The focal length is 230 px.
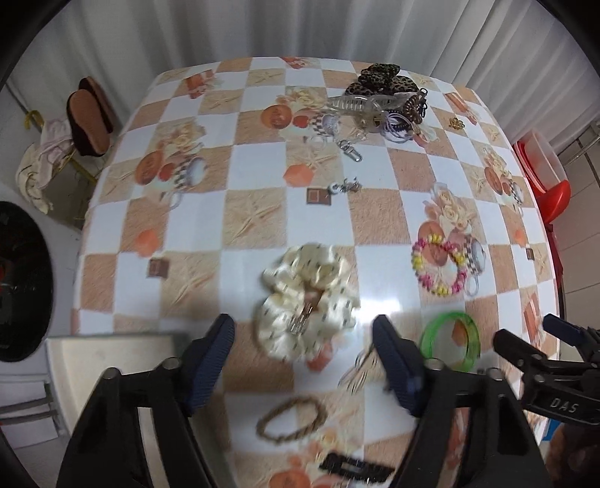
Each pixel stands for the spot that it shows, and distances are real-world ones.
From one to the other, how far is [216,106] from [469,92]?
55.8 cm

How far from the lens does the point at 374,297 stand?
207mm

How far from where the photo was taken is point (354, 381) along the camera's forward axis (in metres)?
0.185

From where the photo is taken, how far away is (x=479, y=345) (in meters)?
0.197

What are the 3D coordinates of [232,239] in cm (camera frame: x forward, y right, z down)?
(21.3, -6.7, -1.6)

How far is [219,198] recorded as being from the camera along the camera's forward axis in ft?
0.735

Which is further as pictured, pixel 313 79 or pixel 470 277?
pixel 313 79

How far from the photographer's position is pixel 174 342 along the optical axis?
7.04 inches

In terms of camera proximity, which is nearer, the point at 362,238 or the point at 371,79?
the point at 362,238

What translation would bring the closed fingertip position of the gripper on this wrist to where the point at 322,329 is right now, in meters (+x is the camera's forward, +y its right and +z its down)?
(0.038, 0.015, 0.020)

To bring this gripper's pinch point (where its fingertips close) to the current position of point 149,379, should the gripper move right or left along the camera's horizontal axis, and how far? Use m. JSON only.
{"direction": "left", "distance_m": 0.058}

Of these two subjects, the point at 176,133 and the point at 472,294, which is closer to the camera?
the point at 472,294

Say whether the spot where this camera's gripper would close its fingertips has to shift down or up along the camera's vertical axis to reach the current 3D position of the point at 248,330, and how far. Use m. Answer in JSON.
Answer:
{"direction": "down", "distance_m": 0.030}

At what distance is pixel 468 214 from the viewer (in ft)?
0.797

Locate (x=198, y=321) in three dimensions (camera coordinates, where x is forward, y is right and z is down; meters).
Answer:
(0.190, -0.094, 0.059)

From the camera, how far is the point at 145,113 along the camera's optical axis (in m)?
0.258

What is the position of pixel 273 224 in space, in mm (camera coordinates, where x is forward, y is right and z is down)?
(220, -28, -31)

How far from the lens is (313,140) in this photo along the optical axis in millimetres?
254

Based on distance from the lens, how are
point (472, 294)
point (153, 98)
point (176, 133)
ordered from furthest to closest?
point (153, 98) > point (176, 133) > point (472, 294)

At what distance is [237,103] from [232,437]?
40.4 cm

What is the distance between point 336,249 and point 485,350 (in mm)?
222

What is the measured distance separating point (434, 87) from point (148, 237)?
22.36 inches

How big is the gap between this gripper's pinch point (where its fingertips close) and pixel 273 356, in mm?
71

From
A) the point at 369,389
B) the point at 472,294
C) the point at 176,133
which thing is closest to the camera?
the point at 369,389

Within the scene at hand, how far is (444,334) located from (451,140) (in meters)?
0.297

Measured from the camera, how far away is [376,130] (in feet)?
0.882

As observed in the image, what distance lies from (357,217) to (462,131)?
0.991 feet
